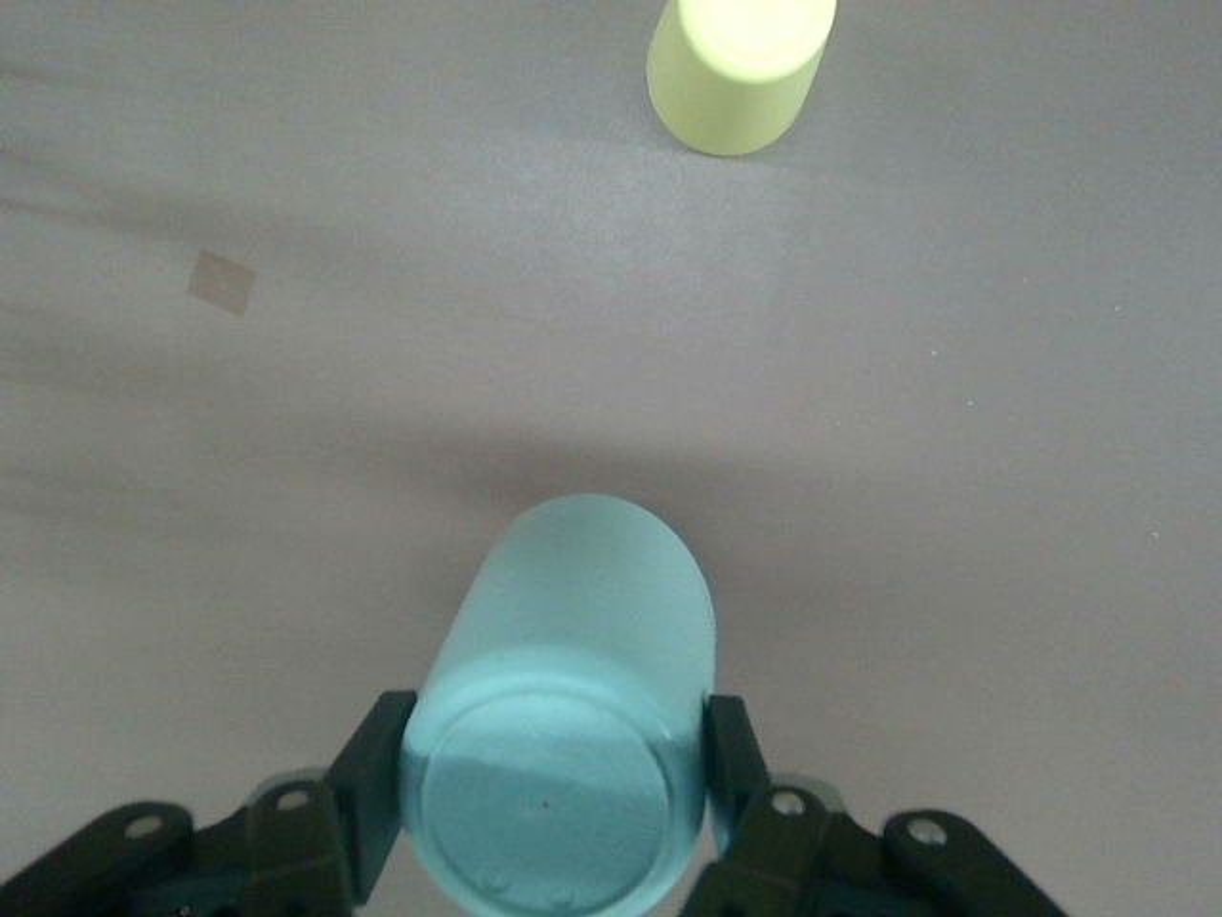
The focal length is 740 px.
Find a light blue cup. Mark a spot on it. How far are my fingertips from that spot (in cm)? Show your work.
Where the fingertips would meet: at (567, 730), depth ~ 16.4 cm
Light blue cup: at (554, 768), depth ~ 12.5 cm
Ahead = object depth - fingertip depth = 12.5 - 16.4 = -3.9 cm
Right of the fingertips ~ 0.0 cm
Down from the fingertips ~ -0.8 cm
Total distance = sqrt(ahead**2 + right**2 + down**2) = sqrt((-3.9)**2 + 0.0**2 + (-0.8)**2) = 4.0 cm
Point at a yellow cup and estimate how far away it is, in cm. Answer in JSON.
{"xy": [732, 65], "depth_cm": 26.7}
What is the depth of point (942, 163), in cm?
34.8
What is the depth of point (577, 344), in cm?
36.7
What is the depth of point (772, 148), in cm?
34.8
